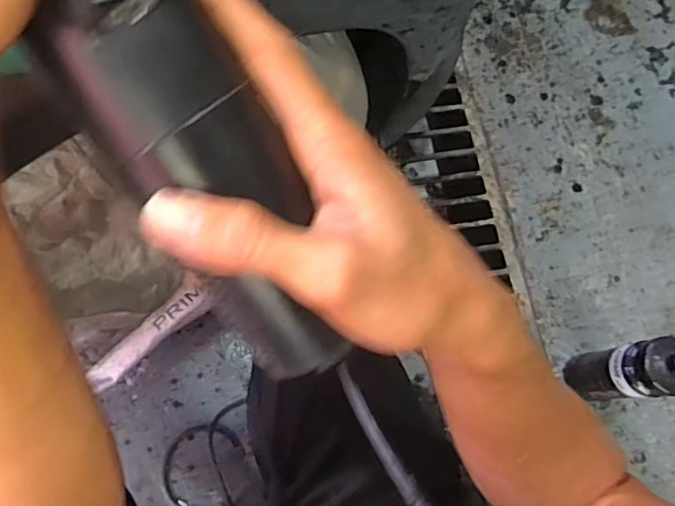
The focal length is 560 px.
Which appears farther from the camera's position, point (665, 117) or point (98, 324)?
point (665, 117)

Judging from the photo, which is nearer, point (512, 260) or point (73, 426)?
point (73, 426)

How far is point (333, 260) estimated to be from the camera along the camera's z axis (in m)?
0.186

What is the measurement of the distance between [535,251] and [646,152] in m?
0.341

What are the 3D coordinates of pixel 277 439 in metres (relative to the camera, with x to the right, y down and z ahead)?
(-0.054, 0.164, 0.500)

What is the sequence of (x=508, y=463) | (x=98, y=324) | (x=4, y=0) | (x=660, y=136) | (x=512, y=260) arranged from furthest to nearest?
(x=660, y=136) → (x=512, y=260) → (x=98, y=324) → (x=508, y=463) → (x=4, y=0)

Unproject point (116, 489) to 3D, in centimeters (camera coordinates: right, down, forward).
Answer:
(-11.0, 11.9, 28.2)

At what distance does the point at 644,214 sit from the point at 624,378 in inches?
17.05

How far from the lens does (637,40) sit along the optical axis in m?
1.257

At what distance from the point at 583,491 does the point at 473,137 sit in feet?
2.972

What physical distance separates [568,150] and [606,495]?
94.0cm

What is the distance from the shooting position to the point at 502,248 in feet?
3.566

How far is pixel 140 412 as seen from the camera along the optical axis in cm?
91.7

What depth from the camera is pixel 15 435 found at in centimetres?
21.9

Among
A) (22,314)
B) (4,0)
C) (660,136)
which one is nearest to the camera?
(4,0)

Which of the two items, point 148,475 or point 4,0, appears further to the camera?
point 148,475

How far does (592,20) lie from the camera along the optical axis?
1.243 metres

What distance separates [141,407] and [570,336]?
2.516 feet

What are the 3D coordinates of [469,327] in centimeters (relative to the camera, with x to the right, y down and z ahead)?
(5.1, 2.9, 21.9)

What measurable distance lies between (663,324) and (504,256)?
0.321m

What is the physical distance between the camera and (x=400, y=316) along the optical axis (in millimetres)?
200

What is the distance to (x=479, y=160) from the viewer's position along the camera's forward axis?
44.70 inches

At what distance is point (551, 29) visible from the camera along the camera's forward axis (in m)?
1.235
